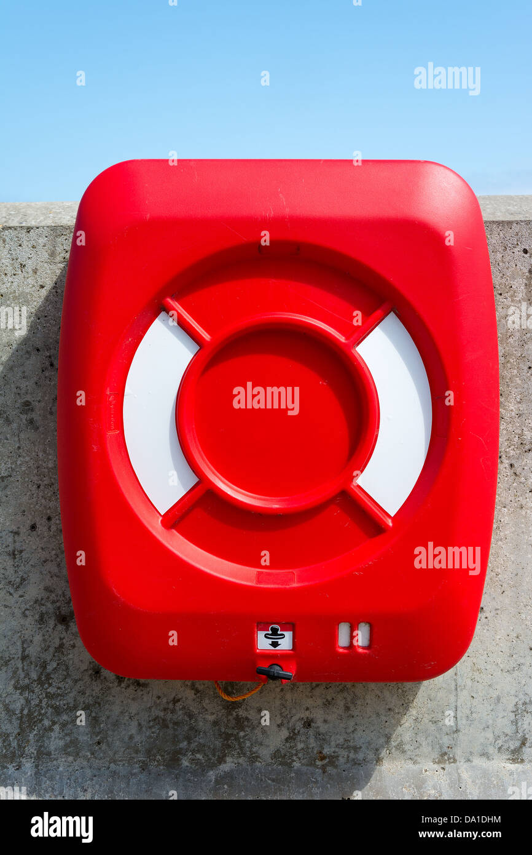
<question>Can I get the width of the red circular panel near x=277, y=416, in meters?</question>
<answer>0.344 m</answer>
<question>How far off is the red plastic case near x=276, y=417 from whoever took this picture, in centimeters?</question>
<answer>121.0 cm</answer>
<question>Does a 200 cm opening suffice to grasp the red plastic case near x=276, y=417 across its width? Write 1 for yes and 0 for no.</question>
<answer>1</answer>
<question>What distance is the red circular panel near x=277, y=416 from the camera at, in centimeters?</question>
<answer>121.0 cm</answer>
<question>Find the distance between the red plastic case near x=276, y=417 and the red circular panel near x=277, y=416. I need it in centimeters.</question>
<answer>0.4 cm</answer>
